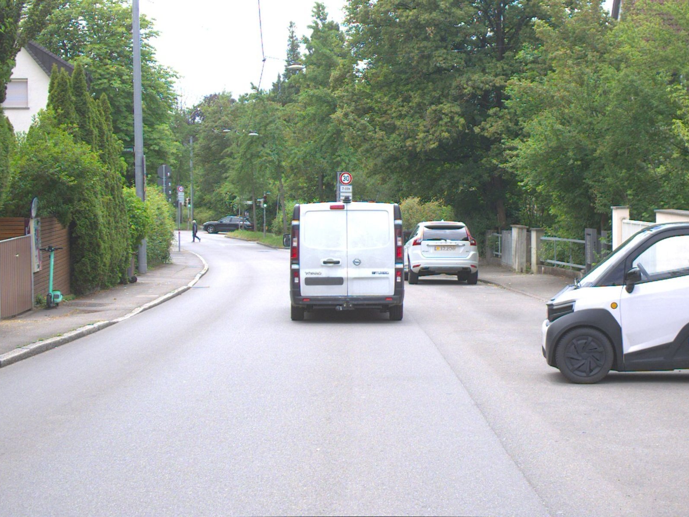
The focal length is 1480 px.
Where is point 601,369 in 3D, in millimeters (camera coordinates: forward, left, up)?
(14176, -2472, -1060)

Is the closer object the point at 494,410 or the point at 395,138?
the point at 494,410

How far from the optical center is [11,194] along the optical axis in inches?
896

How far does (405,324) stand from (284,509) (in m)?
15.5

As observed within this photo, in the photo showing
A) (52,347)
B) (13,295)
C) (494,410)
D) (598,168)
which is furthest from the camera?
(598,168)

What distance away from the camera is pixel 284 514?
7960 millimetres

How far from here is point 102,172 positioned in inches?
1172

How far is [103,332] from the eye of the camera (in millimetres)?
22536

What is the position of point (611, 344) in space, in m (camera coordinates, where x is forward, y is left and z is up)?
(14.18, -2.57, -0.82)

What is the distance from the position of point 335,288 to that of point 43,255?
23.5ft

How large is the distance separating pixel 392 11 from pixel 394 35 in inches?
116

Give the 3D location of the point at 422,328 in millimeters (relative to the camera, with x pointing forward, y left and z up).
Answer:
(22475, -1189, -1059)

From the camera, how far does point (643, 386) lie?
14332mm

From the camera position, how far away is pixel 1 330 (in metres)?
21.9

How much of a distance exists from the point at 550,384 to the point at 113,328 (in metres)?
10.6

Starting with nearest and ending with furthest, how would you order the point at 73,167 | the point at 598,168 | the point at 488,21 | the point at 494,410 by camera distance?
the point at 494,410 < the point at 73,167 < the point at 598,168 < the point at 488,21

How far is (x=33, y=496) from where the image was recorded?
8600mm

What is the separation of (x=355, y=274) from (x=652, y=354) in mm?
9232

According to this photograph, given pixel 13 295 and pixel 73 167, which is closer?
pixel 13 295

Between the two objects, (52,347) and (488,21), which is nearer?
(52,347)

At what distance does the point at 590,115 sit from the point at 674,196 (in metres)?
3.62

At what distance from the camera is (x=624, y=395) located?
13508mm

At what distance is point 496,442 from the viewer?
1069 cm
